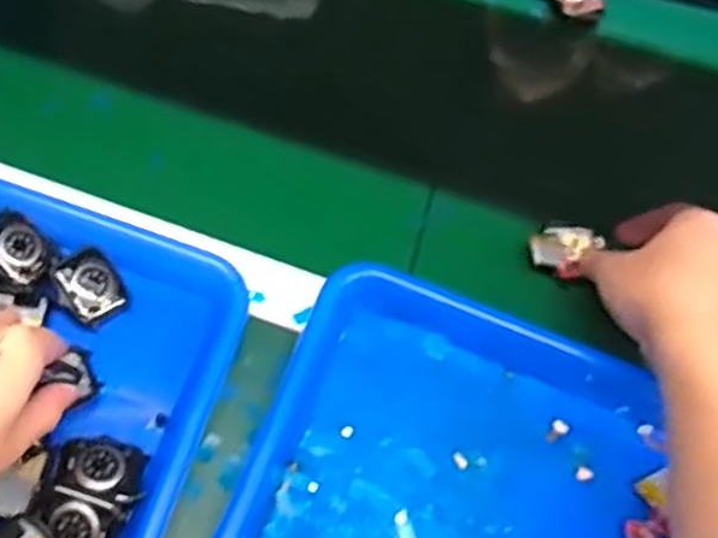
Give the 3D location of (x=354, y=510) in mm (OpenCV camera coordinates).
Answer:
(-6, 123, 427)

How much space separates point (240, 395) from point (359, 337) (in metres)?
0.08

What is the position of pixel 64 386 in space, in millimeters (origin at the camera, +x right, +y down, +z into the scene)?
(-150, 61, 392)

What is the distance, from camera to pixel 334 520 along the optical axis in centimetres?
42.2

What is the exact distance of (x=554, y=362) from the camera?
49.6cm

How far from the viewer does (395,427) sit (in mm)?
456

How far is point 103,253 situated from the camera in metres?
0.45

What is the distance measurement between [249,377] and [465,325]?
0.13 m

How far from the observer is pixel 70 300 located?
43.4 centimetres

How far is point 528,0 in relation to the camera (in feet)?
2.24

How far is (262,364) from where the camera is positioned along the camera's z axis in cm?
46.4

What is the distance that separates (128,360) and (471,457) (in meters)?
0.19

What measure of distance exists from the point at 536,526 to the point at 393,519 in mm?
74

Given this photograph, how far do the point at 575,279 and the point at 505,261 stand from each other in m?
0.04

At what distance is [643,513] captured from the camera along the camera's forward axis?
46.5 cm

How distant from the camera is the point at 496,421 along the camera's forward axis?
1.549ft

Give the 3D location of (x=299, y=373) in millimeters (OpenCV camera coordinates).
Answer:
(-34, 56, 438)
